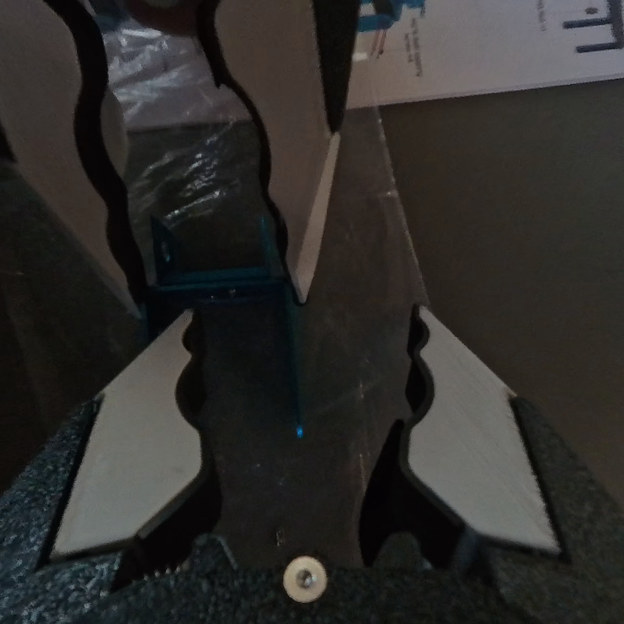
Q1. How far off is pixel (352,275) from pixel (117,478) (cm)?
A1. Roughly 12.3cm.

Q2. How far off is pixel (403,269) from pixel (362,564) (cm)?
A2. Roughly 13.4cm.

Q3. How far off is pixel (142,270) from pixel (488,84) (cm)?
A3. Roughly 17.2cm.

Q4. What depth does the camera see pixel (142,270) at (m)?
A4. Roughly 0.137m.

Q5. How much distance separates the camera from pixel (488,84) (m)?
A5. Roughly 0.177m.

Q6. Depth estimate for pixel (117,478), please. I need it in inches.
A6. Roughly 2.6in.

